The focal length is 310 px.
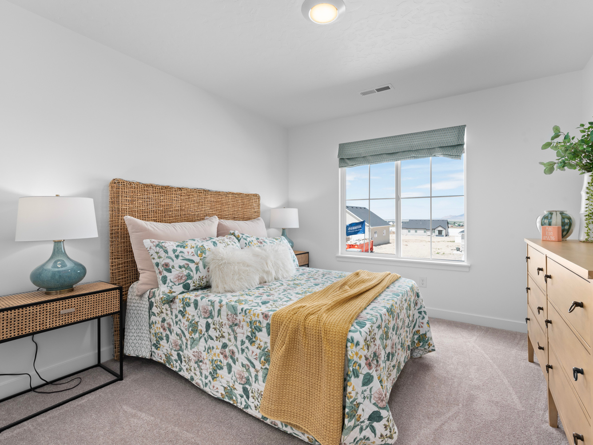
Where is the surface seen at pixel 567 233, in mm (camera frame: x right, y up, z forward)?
(1886, -74, 2077)

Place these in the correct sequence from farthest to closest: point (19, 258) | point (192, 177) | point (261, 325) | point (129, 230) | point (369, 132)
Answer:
point (369, 132), point (192, 177), point (129, 230), point (19, 258), point (261, 325)

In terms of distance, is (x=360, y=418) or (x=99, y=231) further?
(x=99, y=231)

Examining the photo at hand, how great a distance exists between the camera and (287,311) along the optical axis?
1.69 metres

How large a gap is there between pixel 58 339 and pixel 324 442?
2.04m

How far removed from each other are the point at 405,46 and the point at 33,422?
349 cm

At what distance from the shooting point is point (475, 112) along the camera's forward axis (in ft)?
10.6

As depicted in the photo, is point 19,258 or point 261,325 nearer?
point 261,325

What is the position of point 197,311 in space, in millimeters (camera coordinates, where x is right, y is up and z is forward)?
(-648, -590, 2055)

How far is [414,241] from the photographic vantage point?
3.72 m

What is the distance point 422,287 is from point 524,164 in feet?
5.48

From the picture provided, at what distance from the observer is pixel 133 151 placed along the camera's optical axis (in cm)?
271

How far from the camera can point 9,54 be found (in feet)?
6.70

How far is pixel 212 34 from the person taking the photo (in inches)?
90.5

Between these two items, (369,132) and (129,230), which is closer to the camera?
(129,230)

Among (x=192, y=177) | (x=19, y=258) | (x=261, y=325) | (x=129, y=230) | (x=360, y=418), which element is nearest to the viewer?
(x=360, y=418)

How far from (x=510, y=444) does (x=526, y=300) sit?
1958mm

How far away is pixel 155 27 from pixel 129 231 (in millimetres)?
1518

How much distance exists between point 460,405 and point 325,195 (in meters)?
2.89

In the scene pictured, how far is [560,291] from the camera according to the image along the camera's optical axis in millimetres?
1327

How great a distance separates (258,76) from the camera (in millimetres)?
2948

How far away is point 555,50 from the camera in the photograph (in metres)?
2.42

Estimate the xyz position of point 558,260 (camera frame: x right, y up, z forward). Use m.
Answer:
(1.17, -0.17, 1.34)
